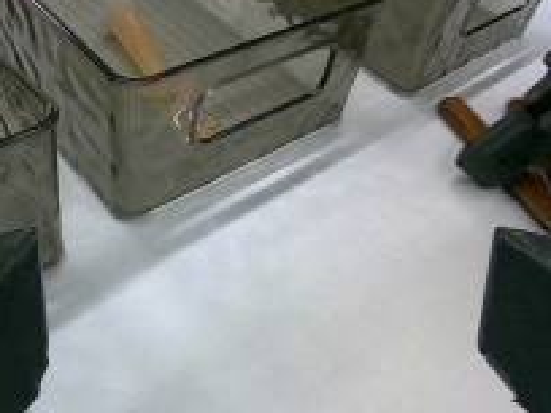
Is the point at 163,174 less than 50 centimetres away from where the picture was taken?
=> Yes
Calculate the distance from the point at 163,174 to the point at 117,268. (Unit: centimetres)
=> Approximately 4.5 centimetres
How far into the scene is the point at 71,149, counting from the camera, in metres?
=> Approximately 0.264 metres
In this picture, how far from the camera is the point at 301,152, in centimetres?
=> Approximately 31.3 centimetres
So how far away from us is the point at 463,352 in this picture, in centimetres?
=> Approximately 24.7 centimetres
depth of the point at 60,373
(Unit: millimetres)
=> Approximately 204 millimetres
